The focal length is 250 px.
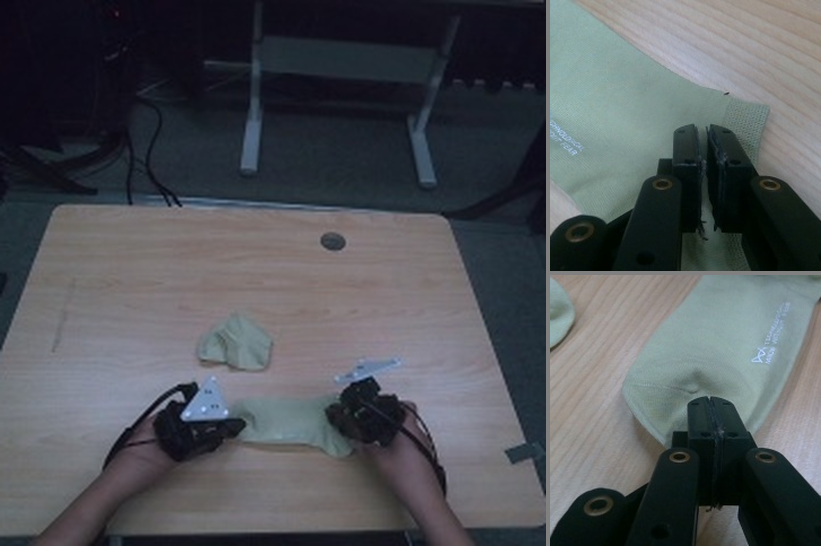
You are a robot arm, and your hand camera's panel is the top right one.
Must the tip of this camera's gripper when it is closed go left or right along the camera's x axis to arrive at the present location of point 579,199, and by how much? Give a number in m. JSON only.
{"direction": "left", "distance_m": 0.048}

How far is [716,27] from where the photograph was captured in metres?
0.133

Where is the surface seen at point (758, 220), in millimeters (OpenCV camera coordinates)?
(19, 22, 65)

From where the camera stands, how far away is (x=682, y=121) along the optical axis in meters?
0.106

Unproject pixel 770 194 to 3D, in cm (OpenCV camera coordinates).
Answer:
(2.3, 1.6, 6.8)

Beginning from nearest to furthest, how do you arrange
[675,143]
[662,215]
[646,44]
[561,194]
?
[662,215]
[675,143]
[561,194]
[646,44]

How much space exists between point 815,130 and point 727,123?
0.044m

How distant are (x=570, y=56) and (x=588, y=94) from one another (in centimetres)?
2.6

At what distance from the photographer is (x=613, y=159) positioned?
0.105 metres

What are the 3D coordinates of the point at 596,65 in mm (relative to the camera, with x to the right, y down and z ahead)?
(-47, -37, 129)

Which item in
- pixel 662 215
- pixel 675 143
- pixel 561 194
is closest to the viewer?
pixel 662 215

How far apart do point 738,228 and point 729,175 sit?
1.9cm

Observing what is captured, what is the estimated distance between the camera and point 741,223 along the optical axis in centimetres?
7.9

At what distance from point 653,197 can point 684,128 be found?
3.8 cm

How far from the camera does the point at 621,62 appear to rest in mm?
130

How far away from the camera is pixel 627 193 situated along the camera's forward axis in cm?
9.3

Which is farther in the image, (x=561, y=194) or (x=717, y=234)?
(x=561, y=194)

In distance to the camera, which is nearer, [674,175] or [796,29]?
[674,175]

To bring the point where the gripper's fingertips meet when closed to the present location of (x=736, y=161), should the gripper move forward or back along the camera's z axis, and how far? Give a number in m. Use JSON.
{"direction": "back", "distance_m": 0.035}

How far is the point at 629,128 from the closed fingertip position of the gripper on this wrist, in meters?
0.035

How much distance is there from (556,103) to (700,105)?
7.4cm

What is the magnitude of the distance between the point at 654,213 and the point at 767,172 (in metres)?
0.068

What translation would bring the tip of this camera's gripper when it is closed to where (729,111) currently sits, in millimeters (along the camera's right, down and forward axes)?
(17, -20, 8)

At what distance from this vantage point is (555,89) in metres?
0.126

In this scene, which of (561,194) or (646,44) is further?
(646,44)

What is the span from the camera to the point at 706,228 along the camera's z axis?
0.088m

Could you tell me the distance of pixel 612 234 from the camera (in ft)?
0.207
